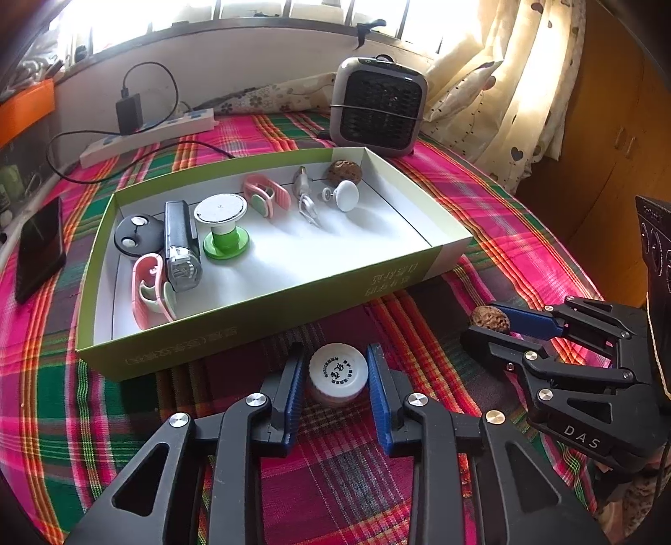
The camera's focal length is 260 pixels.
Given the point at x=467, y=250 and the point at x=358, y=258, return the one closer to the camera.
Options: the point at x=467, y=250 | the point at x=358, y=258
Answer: the point at x=358, y=258
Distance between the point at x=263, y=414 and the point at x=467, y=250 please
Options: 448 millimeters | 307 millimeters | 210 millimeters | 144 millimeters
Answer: 210 millimeters
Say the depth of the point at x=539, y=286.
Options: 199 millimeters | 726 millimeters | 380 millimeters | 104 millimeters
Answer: 199 millimeters
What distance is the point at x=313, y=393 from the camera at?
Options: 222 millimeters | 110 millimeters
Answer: 110 millimeters
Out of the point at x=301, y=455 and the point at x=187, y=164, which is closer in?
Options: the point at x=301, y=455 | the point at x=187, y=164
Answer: the point at x=301, y=455
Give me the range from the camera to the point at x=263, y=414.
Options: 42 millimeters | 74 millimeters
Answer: 74 millimeters
